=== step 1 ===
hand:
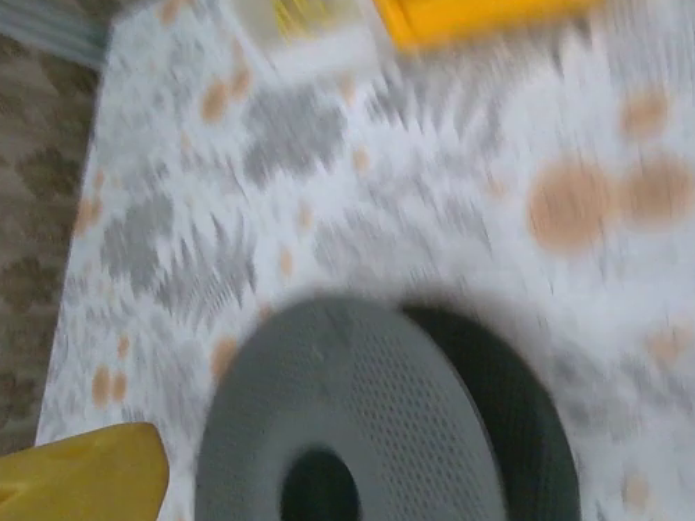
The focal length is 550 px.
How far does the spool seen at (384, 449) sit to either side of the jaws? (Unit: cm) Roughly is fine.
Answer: Left: 2 centimetres
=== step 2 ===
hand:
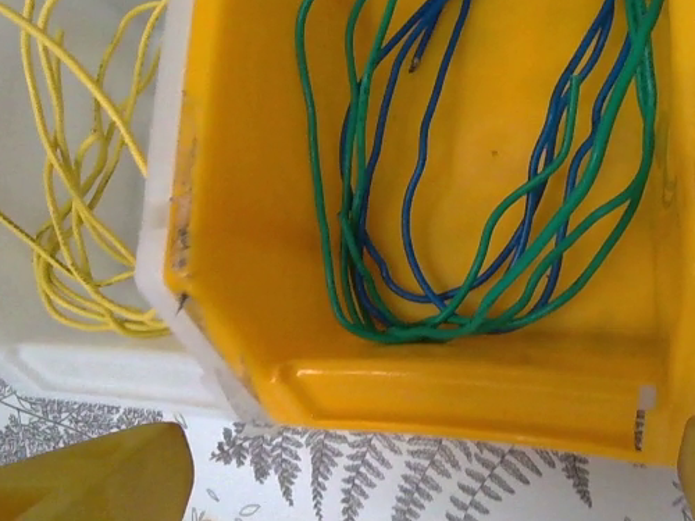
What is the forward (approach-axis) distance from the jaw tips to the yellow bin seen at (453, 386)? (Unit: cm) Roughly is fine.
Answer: 4 centimetres
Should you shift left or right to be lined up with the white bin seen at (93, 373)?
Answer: Left
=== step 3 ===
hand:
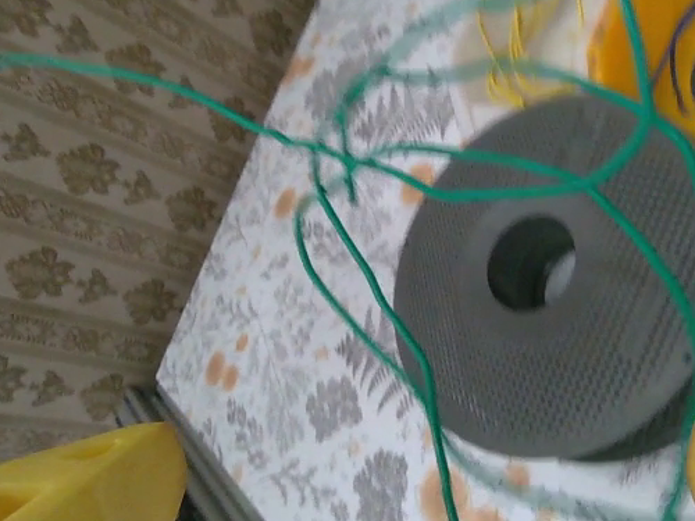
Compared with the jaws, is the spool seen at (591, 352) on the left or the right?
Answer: Right
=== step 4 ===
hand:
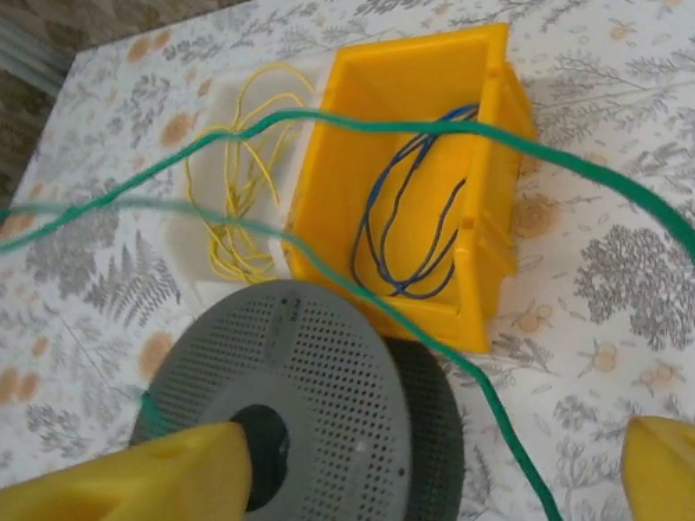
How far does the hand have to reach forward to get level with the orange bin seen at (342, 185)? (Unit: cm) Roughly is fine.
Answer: 27 centimetres
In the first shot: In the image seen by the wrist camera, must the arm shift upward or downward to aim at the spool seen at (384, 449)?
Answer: Down
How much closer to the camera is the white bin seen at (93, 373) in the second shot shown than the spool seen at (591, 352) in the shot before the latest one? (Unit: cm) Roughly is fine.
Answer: 6 centimetres
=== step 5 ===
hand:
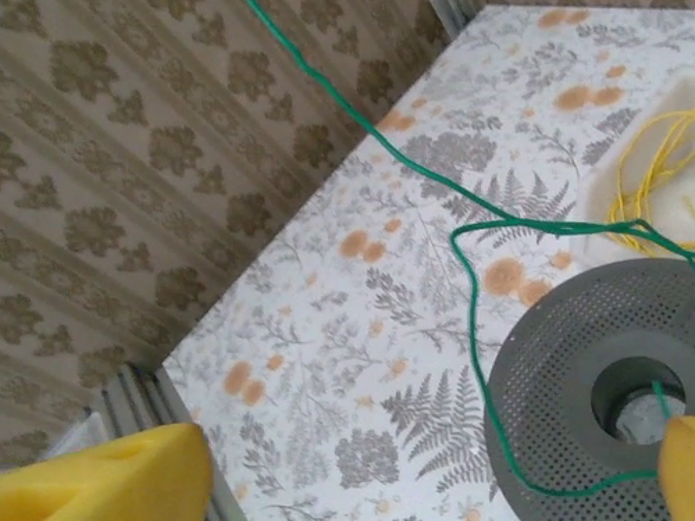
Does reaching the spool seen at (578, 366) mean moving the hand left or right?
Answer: Right
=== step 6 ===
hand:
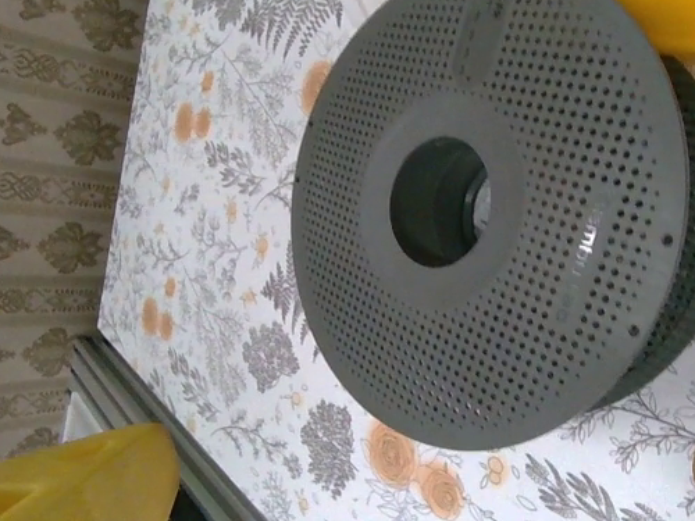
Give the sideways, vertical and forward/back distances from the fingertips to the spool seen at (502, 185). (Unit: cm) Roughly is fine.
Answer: Right: 3 centimetres, then up: 0 centimetres, then forward: 12 centimetres
